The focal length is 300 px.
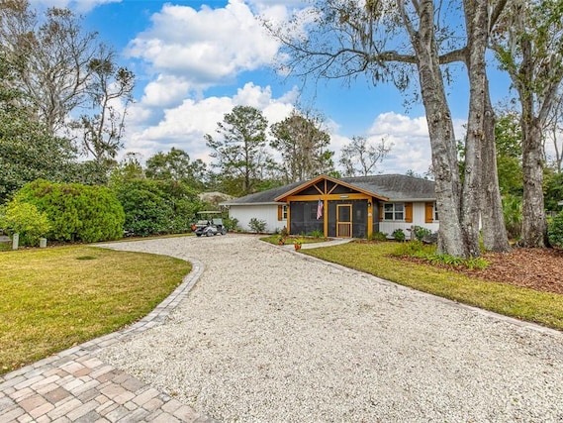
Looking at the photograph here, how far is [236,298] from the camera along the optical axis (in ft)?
16.5

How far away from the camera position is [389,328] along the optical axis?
3.79 meters

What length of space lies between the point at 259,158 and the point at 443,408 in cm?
2838

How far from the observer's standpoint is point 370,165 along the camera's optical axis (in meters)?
31.9

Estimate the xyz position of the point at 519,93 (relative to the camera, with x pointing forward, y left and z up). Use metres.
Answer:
(11.09, -8.52, 4.21)

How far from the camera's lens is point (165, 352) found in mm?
3047

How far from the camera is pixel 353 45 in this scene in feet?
34.5

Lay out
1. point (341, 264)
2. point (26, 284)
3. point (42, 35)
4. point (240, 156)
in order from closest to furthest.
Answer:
point (26, 284) → point (341, 264) → point (42, 35) → point (240, 156)

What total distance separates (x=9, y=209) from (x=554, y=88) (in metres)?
19.6

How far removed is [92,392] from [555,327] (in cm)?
511

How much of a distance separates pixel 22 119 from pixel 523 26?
2215cm

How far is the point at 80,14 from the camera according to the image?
18460 mm

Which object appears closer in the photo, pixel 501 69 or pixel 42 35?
pixel 501 69

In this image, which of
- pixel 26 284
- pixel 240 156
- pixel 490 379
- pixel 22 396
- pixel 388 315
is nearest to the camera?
pixel 22 396

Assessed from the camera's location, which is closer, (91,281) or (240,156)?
(91,281)

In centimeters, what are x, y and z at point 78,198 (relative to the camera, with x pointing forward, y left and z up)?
(1260, 879, 56)

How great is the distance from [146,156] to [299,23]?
85.1ft

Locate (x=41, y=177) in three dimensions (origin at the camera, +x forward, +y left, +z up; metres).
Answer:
(15.06, 12.52, 1.75)

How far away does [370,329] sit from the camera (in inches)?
148

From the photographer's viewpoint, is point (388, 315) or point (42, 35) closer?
point (388, 315)

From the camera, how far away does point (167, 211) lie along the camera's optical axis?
1783 cm

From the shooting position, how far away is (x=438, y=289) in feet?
18.1

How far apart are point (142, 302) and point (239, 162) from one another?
25.0 metres
